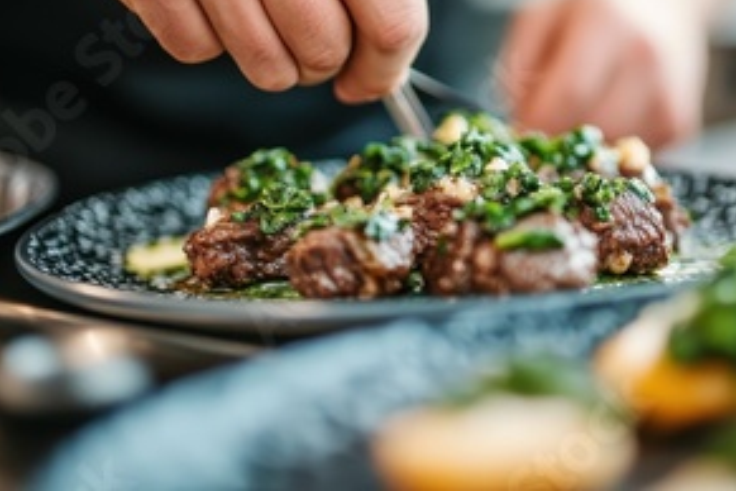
The meat slice at x=512, y=264 further away than point x=246, y=388? Format: JSON
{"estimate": true}
Tell me: point x=550, y=105 or point x=701, y=196, which is nearer the camera? Format: JSON
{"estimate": "point x=701, y=196"}
So how far away from us is point x=307, y=8 in this picture (mm)? Format: JSON
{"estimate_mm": 744}
Length of the straight line joining the meat slice at x=512, y=264 and point x=307, y=8 (mm)? Format: JSON
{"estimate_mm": 120}
